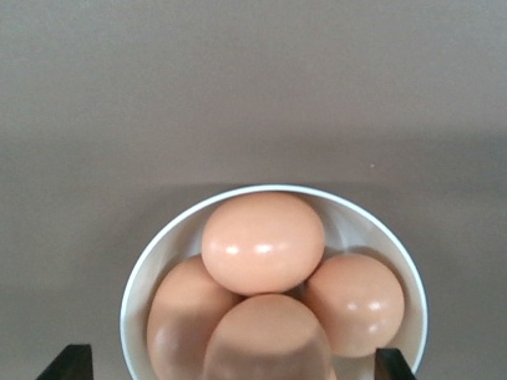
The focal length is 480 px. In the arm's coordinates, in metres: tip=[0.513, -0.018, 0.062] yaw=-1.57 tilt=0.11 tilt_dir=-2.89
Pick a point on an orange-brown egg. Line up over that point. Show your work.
Orange-brown egg: pixel (189, 302)
Spot straight below the gripper: (239, 329)
Offset right in the image ~ -0.021 m
Offset up in the image ~ 0.002 m
Image right, in the arm's axes = (cos(yaw), sin(yaw)) = (cos(-1.57), sin(-1.57)) = (0.001, -1.000)
Image up, in the arm's axes = (-sin(yaw), cos(yaw)) = (1.000, 0.001)
Move = offset right * image right + offset up * image up = -0.021 * (0.001, -1.000) + 0.002 * (1.000, 0.001) = (0.002, 0.021) m
Target = tip + move = (0.513, -0.018) + (0.002, 0.021) = (0.515, 0.003) m
Length of the move = sqrt(0.002**2 + 0.021**2) = 0.021 m
Lined up before moving (within 0.02 m)? 0.021 >= 0.02, so no
